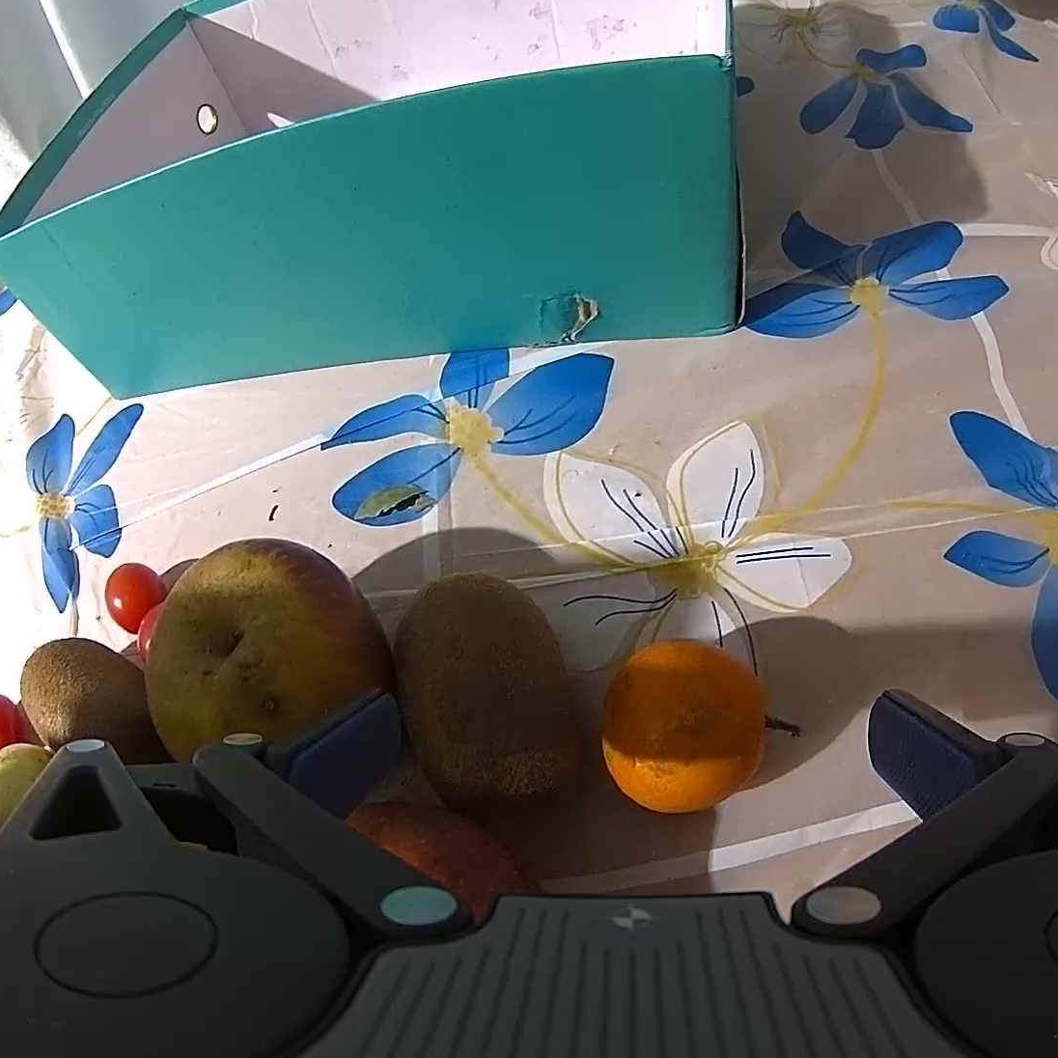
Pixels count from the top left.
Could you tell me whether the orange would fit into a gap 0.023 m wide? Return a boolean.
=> false
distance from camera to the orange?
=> ~0.156 m
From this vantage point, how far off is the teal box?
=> ~0.209 m
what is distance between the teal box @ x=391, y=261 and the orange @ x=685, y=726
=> ~0.164 m
